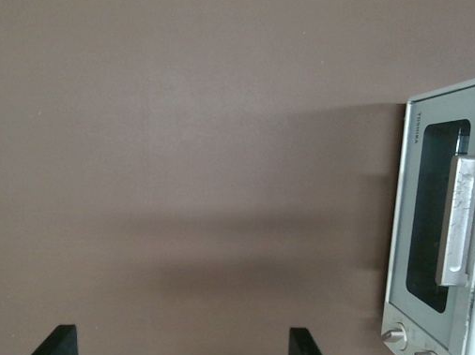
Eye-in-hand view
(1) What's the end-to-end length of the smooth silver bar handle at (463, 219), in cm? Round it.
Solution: My estimate is 13 cm.
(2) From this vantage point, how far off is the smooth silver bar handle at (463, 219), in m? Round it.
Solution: Approximately 0.36 m.
